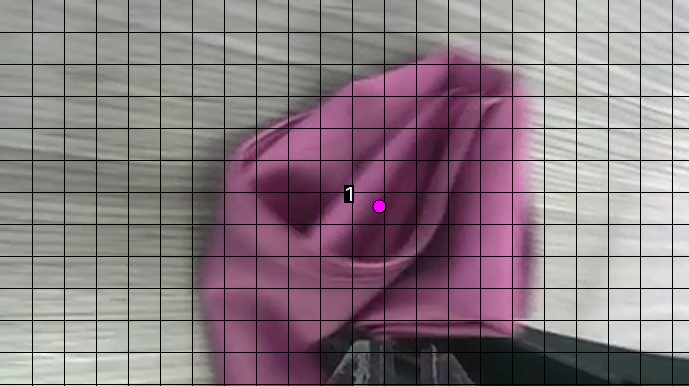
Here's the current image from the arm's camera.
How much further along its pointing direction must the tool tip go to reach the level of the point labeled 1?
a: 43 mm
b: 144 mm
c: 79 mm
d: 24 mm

a: 43 mm

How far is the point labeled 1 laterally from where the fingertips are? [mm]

left 6 mm

